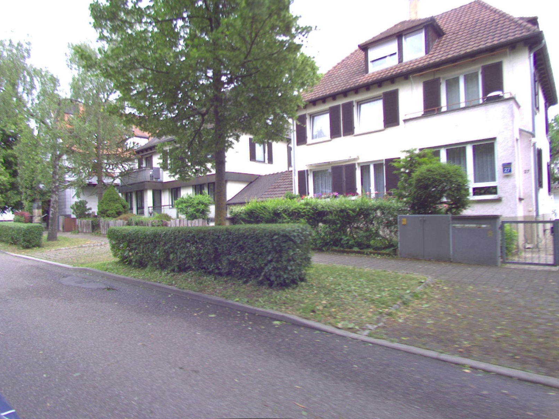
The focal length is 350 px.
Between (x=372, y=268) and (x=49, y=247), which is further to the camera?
(x=49, y=247)

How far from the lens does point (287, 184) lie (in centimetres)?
2021

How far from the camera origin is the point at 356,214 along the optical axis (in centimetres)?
1036

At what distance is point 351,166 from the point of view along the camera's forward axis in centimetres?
1612

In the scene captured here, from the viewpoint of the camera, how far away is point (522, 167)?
1214cm

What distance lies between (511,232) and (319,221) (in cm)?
510

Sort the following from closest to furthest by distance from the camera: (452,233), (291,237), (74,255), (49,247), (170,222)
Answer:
(291,237) < (452,233) < (74,255) < (49,247) < (170,222)

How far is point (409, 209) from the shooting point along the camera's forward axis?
1036cm

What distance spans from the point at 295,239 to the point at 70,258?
32.1 ft

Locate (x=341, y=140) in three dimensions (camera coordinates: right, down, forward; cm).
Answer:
(287, -314, 1652)

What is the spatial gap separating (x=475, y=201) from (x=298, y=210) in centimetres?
500

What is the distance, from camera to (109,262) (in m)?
10.1

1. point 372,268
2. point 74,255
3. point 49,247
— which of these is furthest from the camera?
point 49,247

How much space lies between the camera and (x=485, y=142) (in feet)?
39.0

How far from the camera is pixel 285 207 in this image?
12.2 meters

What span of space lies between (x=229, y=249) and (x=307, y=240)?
1552 mm

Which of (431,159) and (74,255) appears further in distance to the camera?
(74,255)

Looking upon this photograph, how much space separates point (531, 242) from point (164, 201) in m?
22.9

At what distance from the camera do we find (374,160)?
1553 cm

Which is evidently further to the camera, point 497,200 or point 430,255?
point 497,200

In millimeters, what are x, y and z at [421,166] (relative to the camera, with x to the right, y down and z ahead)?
(3932, -1179, 9993)

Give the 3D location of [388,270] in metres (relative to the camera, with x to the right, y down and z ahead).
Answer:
(2.37, 1.30, 7.79)

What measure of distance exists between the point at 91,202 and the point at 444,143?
95.4ft
